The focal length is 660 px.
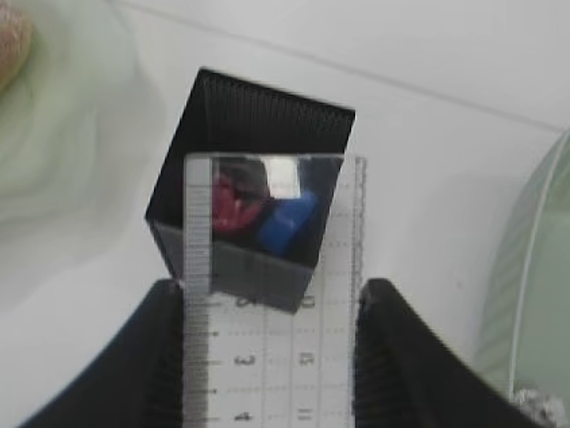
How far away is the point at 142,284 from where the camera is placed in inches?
14.39

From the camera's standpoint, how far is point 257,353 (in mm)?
115

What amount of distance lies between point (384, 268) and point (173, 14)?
20.7 centimetres

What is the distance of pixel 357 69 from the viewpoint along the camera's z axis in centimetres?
41.1

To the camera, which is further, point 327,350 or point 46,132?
point 46,132

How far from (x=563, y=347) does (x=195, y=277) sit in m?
0.310

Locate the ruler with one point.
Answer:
(273,388)

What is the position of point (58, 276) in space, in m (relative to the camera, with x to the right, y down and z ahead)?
(-0.123, 0.034, 0.364)

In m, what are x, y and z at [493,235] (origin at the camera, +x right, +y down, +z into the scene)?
(0.119, 0.012, 0.384)

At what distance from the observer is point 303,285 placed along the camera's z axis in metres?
0.114

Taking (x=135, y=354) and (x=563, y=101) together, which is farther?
(x=563, y=101)

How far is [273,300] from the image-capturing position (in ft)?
0.370

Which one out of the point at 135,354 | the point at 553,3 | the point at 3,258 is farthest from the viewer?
the point at 553,3

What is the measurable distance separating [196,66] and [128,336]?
0.330 metres

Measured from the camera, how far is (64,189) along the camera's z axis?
0.345 m

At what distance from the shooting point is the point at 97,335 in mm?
356

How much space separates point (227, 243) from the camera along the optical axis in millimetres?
109

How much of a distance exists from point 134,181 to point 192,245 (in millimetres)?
282
